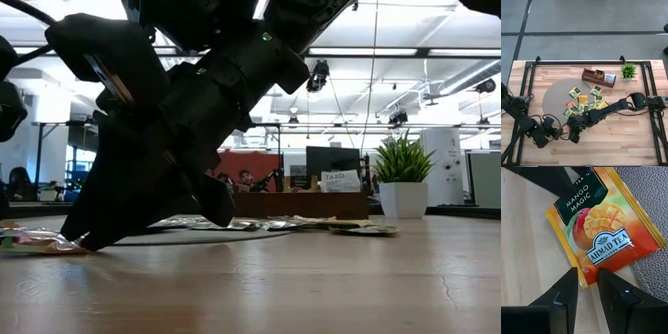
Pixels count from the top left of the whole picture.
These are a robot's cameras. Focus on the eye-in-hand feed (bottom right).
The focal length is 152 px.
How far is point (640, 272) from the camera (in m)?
0.092
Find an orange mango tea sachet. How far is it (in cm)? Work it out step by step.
Location: (607, 232)
Edges: (579, 178), (624, 265)
Size in the image = √((624 - 579)² + (265 - 178)²) = 98 px
Real size ≈ 6.8 cm
Distance = focal length · real size / size in the image = 152 · 6.8 / 98 = 10.5 cm
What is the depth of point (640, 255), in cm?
9.1
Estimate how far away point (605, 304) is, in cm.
9.2
